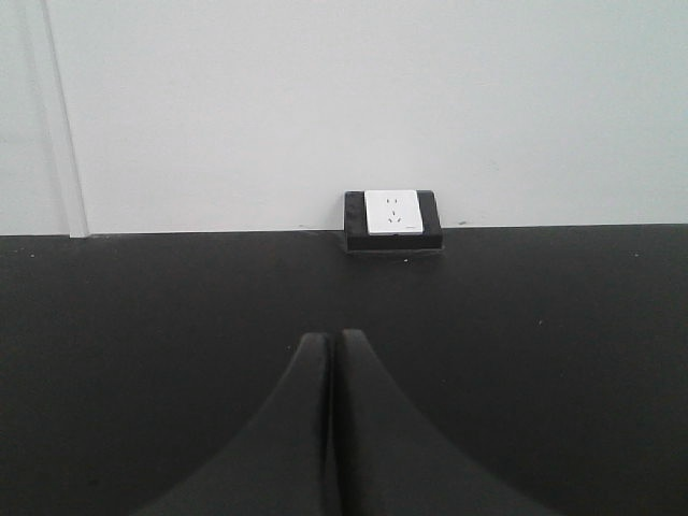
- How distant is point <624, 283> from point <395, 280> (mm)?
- 302 millimetres
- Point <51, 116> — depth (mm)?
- 786 millimetres
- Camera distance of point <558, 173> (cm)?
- 86.2 centimetres
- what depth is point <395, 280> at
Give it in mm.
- 688 millimetres
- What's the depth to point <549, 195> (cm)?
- 87.5 centimetres
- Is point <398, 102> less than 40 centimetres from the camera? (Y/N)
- N
